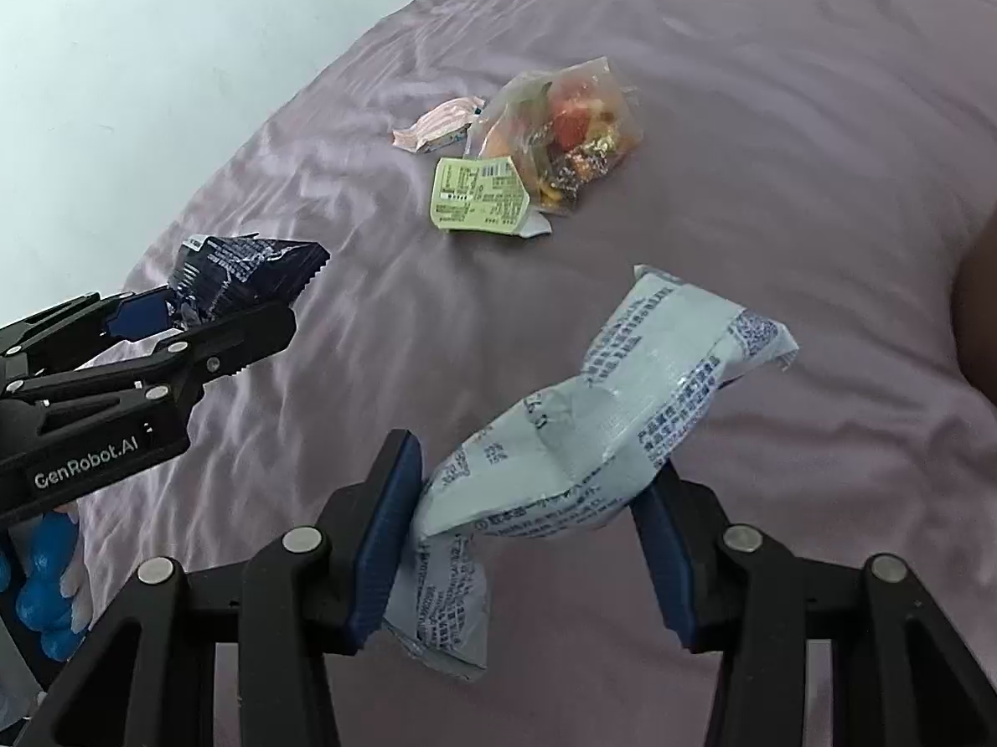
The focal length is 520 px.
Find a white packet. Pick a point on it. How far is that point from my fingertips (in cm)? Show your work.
Where the fingertips would meet: at (522, 451), depth ≈ 12.9 cm
White packet: at (570, 455), depth ≈ 9.1 cm
Ahead = object depth - fingertip depth = 9.1 - 12.9 = -3.8 cm
Right of the fingertips ≈ 0.8 cm
Down from the fingertips ≈ -1.0 cm
Straight-line distance = sqrt(ahead^2 + right^2 + down^2) = sqrt((-3.8)^2 + 0.8^2 + (-1.0)^2) = 4.0 cm
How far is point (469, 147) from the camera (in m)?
0.27
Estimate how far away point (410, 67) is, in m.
0.46
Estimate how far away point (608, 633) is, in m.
0.14
